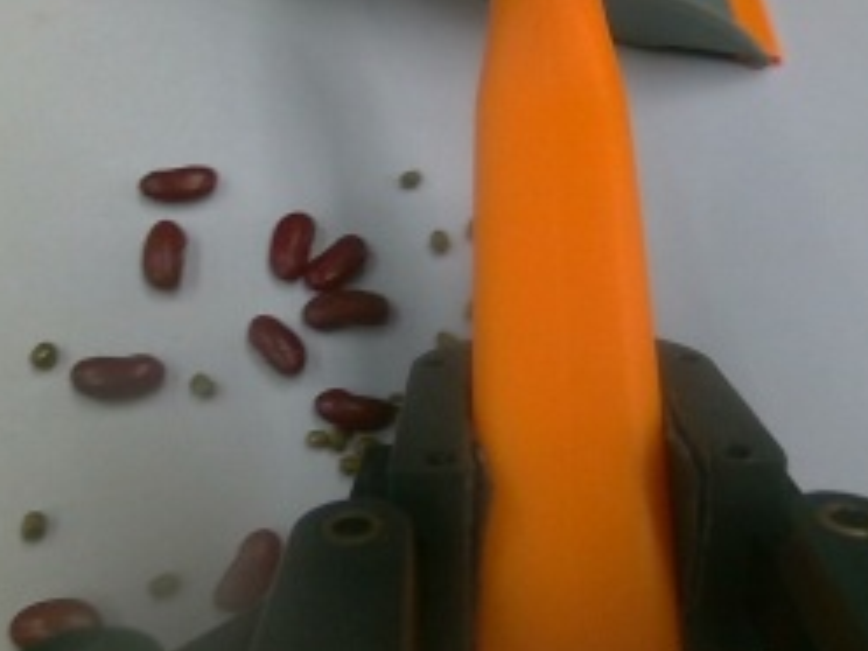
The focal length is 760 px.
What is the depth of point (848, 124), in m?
0.215
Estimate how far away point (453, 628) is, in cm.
7.6
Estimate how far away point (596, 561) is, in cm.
7.6
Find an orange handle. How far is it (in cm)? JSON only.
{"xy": [575, 635], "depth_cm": 7.4}
